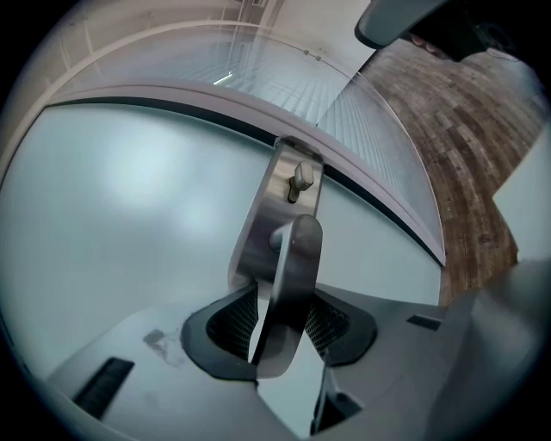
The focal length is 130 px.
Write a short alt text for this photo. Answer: Fisheye view of a gripper at a metal lever handle on a pale, glossy surface.
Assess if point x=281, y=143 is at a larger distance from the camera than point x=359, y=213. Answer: no
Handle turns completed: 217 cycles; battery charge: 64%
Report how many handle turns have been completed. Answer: 217 cycles
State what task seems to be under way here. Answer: The gripper seems to be grasping a lever handle, perhaps to turn it.
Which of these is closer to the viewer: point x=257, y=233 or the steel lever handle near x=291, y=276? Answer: steel lever handle near x=291, y=276
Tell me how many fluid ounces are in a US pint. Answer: 16 US fluid ounces
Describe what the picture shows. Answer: A gripper with dark ribbed fingers is closed around a metal lever handle mounted on a plate against a pale, shiny surface, with a clear panel and a wood-look floor beyond.
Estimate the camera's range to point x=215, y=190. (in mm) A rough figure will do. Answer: 135
